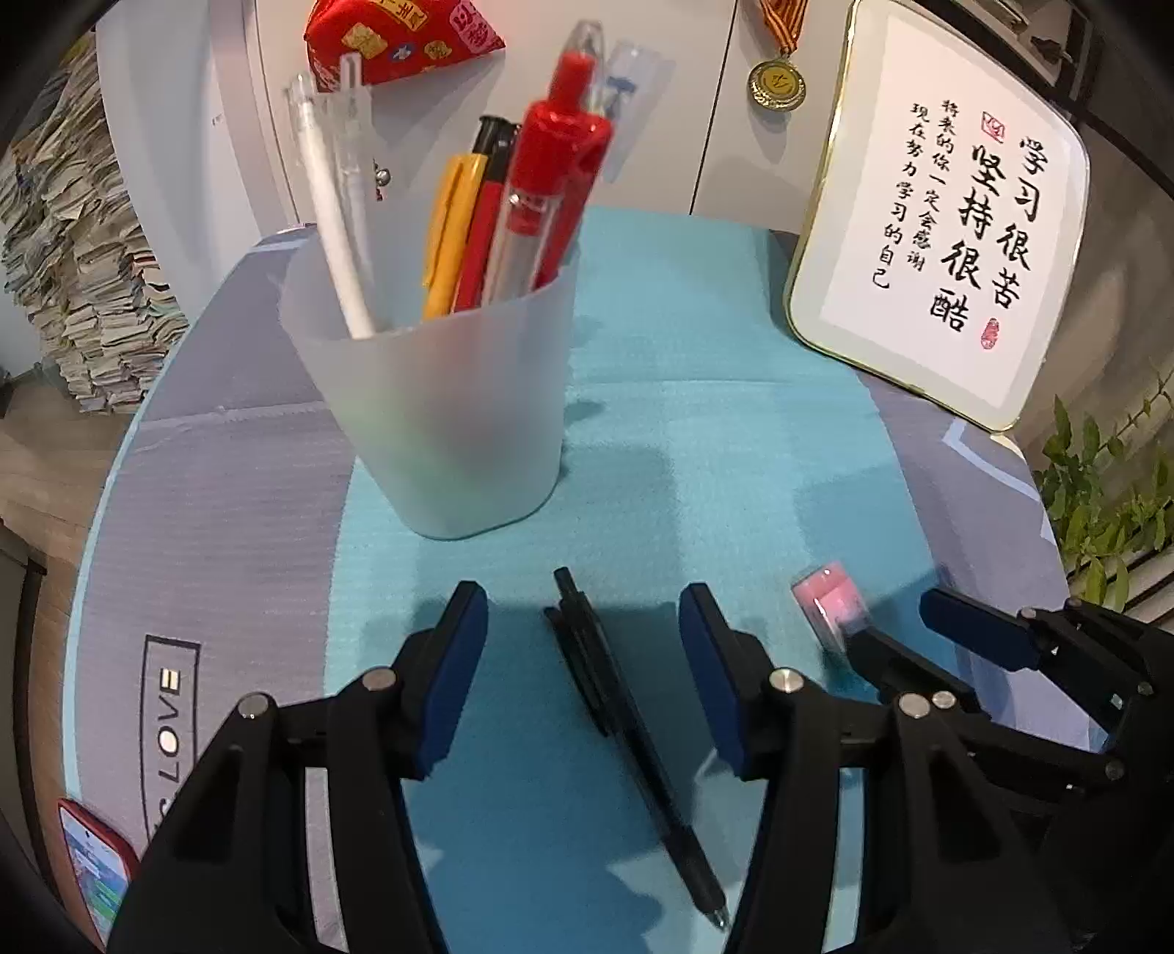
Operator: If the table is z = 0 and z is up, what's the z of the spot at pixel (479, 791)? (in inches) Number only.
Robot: 0.0
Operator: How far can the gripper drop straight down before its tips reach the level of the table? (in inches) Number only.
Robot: 0.6
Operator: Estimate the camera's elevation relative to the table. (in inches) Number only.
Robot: 5.7
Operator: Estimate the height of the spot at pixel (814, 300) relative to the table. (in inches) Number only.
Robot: 1.0
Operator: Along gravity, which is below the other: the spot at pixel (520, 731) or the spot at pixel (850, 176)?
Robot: spot at pixel (520, 731)
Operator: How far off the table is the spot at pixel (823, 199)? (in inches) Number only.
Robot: 3.0
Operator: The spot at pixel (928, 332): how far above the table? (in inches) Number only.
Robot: 1.4
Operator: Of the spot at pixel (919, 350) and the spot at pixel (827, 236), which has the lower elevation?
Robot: spot at pixel (919, 350)
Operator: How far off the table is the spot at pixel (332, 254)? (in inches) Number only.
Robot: 3.5
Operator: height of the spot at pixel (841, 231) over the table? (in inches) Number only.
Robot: 2.5
